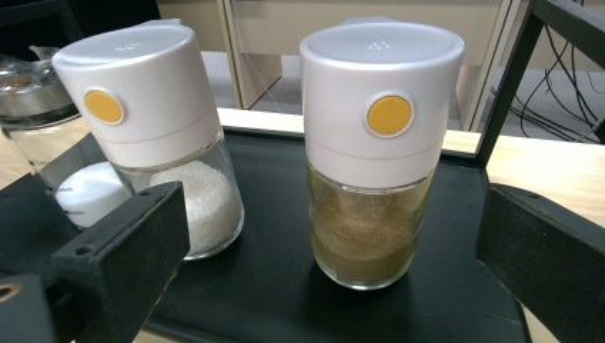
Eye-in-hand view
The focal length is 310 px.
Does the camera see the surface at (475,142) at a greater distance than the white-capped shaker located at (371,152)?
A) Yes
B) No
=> A) Yes
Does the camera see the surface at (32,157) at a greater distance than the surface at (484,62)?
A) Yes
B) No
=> B) No
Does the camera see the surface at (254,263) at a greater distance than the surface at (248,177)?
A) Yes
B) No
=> B) No
